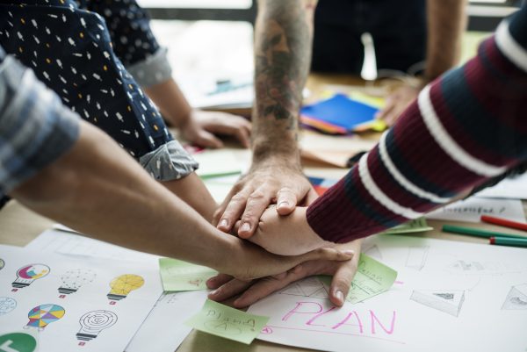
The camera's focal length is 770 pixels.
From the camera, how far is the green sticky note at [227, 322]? It's about 0.801 m away.
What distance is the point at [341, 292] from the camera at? Looks like 0.833 m.
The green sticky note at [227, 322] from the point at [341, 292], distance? roughly 0.128 m
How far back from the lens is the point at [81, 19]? Depth: 0.874 m.
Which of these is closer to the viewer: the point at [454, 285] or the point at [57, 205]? The point at [57, 205] is closest.
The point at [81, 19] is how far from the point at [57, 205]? The distance is about 0.298 m.
